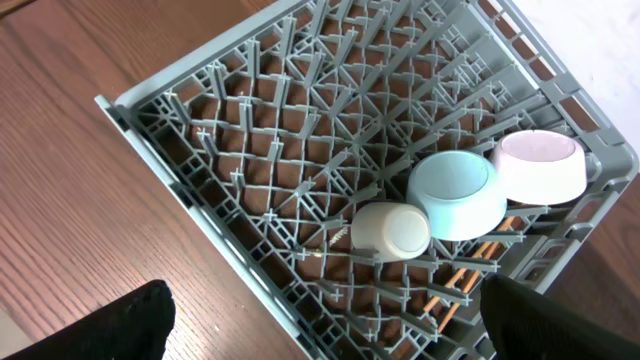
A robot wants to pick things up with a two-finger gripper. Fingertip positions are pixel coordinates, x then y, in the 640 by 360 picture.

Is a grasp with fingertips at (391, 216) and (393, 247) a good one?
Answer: No

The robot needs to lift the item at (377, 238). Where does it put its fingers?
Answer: [[391, 269], [392, 195]]

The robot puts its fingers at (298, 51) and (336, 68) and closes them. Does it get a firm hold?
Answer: Yes

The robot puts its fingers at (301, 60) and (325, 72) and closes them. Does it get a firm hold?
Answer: Yes

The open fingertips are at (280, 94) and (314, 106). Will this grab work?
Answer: No

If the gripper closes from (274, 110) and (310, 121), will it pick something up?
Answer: No

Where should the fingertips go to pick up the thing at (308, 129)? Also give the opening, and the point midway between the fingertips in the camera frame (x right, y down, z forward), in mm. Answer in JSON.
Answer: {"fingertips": [[292, 119], [327, 130]], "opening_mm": 50, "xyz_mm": [-16, -75, 439]}

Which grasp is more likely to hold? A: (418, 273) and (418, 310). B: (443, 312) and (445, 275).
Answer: B

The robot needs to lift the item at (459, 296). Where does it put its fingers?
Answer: [[442, 307], [445, 279]]

